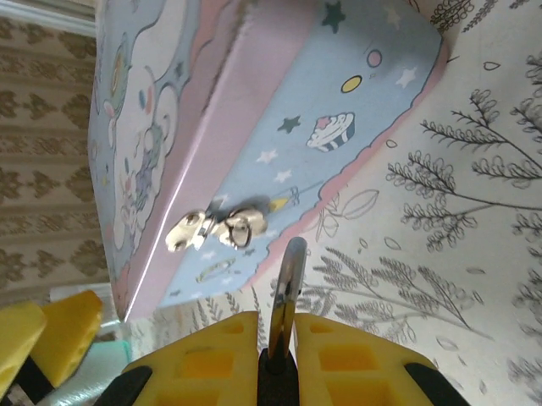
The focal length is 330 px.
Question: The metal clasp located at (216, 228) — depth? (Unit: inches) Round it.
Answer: 5 inches

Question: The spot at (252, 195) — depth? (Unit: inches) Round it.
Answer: 5 inches

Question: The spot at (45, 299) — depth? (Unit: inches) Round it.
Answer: 23 inches

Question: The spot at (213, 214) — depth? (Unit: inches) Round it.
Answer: 5 inches

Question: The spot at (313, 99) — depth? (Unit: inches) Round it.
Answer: 3 inches

